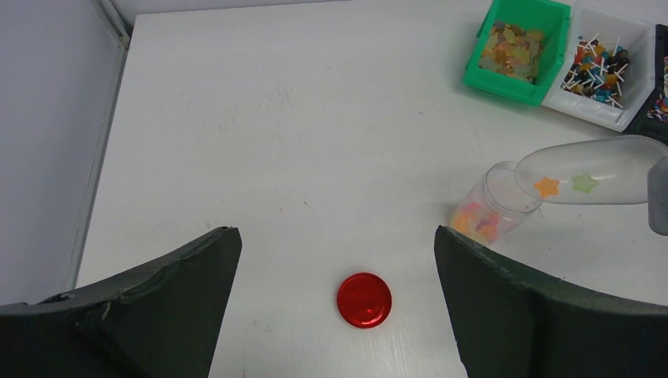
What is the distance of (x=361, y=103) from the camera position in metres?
0.556

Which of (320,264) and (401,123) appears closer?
(320,264)

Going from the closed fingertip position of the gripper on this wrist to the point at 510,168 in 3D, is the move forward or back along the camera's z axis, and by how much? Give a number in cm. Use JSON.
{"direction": "forward", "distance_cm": 21.6}

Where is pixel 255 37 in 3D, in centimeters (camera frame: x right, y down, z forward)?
(-15.5, -28.6, 63.2)

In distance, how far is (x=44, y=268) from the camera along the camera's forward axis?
0.452 metres

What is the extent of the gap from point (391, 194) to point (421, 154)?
8.3cm

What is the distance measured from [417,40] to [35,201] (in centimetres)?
64.4

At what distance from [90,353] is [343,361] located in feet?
1.198

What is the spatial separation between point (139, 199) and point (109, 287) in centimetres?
45.6

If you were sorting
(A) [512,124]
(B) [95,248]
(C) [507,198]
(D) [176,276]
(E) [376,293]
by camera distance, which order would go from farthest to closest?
(A) [512,124], (B) [95,248], (E) [376,293], (C) [507,198], (D) [176,276]

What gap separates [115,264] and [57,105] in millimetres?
263

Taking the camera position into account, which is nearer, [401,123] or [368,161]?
[368,161]

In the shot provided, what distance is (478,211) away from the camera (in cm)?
38.0

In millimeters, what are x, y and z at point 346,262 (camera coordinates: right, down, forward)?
(10, 91, 436)

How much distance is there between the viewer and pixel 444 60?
601 mm

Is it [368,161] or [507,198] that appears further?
[368,161]

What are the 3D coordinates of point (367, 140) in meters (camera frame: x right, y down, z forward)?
(0.044, -0.077, 0.523)

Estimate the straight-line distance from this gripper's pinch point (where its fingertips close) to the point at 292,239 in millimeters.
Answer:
310

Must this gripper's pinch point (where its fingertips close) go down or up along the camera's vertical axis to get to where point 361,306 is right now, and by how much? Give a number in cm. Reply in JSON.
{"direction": "down", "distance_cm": 11.8}

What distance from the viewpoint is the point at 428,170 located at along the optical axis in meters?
0.498

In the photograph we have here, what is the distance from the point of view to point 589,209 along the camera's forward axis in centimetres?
47.0

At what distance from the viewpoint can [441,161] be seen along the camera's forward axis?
0.505 meters

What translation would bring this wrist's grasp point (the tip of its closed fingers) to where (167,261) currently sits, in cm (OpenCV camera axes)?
(-4.8, 0.2, -5.1)

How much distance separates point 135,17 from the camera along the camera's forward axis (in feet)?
2.177

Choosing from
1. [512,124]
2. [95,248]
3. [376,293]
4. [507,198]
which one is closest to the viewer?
[507,198]

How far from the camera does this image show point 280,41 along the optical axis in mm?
626

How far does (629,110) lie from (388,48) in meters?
0.379
